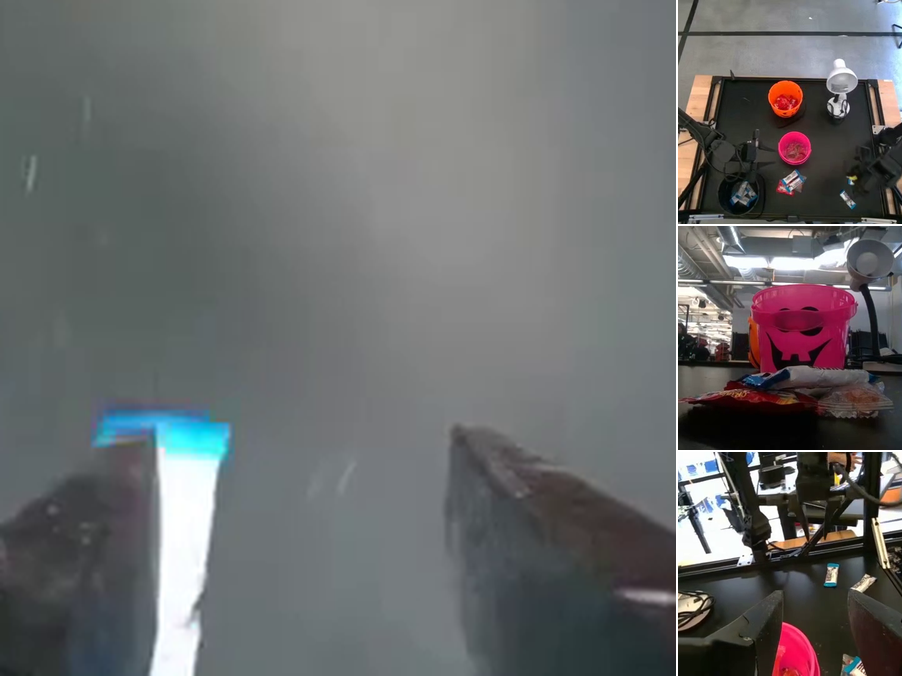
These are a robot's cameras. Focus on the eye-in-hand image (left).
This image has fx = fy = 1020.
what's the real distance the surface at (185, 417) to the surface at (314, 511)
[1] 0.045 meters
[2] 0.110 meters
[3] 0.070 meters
[1]

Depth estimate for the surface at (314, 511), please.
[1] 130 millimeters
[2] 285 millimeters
[2]

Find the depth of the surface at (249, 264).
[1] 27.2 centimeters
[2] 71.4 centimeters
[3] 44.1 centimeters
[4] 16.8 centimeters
[1]

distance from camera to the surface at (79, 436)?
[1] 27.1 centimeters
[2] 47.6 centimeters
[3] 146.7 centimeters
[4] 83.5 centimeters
[1]

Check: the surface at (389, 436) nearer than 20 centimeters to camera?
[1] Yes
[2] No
[2]

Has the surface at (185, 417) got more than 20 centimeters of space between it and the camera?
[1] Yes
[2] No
[1]

